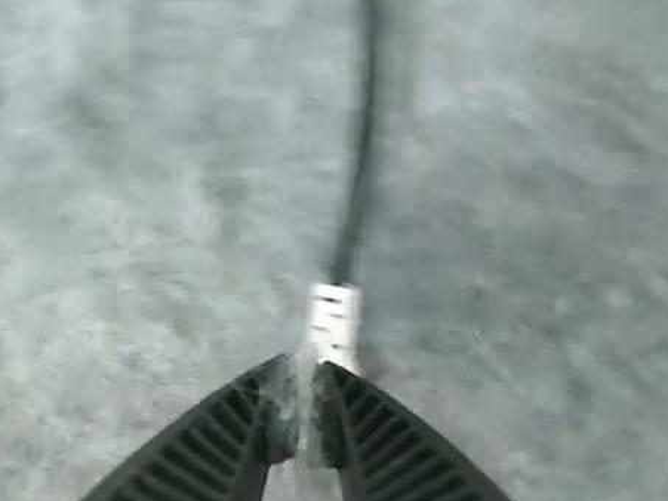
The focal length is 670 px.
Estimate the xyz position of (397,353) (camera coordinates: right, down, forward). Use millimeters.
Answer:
(16, 26, 170)

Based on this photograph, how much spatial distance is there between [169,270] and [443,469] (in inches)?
3.58

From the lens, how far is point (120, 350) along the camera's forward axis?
0.547 feet

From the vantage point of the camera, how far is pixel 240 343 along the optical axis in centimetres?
16.8

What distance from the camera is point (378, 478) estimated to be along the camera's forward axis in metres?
0.100

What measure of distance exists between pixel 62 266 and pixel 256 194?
0.165 ft

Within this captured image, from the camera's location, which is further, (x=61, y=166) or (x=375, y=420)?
(x=61, y=166)

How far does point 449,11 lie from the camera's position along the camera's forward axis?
0.545 feet

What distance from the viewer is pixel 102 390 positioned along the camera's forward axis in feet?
0.548

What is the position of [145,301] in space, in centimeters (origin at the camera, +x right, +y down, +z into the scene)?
(-4.7, 1.3, 16.6)

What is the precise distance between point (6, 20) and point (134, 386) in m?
0.093

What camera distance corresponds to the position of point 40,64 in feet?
0.532

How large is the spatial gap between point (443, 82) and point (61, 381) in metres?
0.120

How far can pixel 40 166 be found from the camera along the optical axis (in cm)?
16.3

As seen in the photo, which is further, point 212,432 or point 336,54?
point 336,54

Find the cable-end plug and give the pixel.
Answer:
(332,314)

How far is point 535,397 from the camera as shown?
17.2 cm
